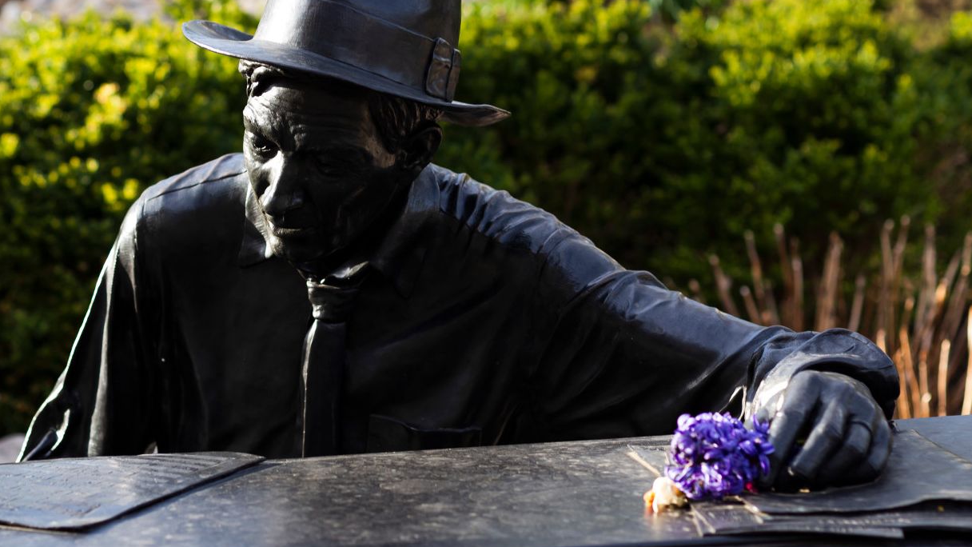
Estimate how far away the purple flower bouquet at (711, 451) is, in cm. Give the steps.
Edges: (667, 451), (773, 451)
True size ≈ 14.9 cm
Size in the image = 773 - 667 = 106 px
Focal length ≈ 1410 px
Depth = focal length * true size / size in the image = 1410 * 14.9 / 106 = 198.2 cm
